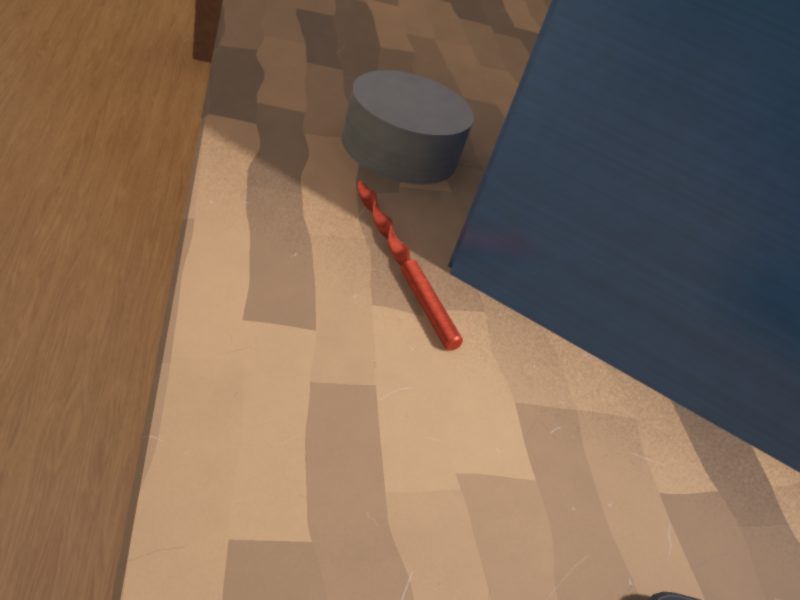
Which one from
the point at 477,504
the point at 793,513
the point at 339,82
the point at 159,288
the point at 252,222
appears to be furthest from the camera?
the point at 159,288

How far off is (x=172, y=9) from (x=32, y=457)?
1.34 m

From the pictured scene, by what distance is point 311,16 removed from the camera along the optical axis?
0.40 m

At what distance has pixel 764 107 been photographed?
0.592 feet

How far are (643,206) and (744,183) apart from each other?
0.093 ft

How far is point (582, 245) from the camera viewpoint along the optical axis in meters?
0.23

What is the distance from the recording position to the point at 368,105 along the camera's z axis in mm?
288

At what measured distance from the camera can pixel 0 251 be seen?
1.03 m

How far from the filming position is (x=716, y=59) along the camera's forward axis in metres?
0.18

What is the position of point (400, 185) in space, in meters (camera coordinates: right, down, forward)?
(0.000, -0.049, 0.295)

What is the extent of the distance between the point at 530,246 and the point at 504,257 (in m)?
0.01

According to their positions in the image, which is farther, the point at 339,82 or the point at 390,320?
the point at 339,82

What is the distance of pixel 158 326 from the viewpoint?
1.00m

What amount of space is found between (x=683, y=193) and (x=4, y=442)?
847mm

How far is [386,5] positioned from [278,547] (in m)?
0.38

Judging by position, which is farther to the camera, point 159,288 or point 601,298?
point 159,288

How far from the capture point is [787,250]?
0.20 metres

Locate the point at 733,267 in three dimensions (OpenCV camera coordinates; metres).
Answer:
(0.100, -0.010, 0.206)

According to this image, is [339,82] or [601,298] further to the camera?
[339,82]

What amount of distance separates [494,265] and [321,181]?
8.3 centimetres

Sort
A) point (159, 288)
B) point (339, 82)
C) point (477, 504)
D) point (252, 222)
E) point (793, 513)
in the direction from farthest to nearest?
1. point (159, 288)
2. point (339, 82)
3. point (252, 222)
4. point (793, 513)
5. point (477, 504)

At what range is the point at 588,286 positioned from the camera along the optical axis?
0.23 meters

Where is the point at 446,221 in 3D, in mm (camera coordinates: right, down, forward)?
(19, -32, 284)
